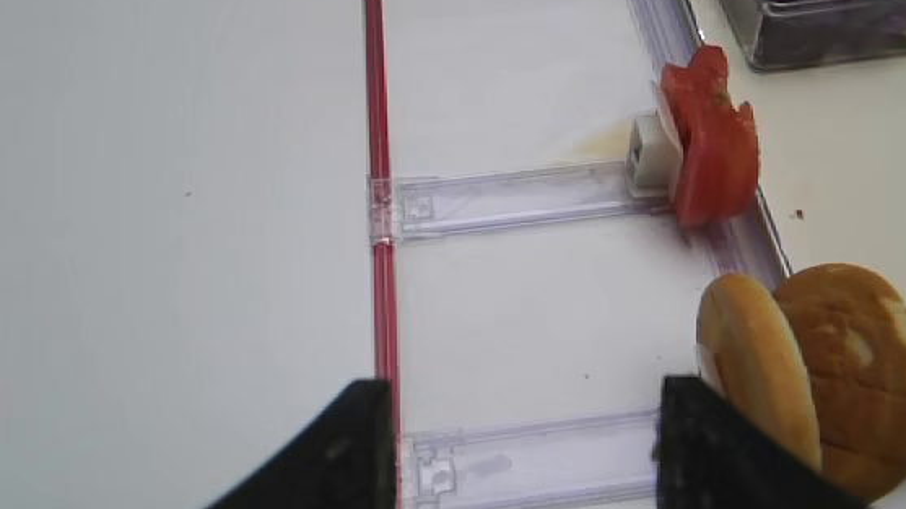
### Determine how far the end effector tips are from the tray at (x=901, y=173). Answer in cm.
35.9 centimetres.

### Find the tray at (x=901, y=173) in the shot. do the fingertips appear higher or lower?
Lower.

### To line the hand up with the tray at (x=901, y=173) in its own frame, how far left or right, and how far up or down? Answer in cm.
Right by 19.8 centimetres and down by 4.5 centimetres.

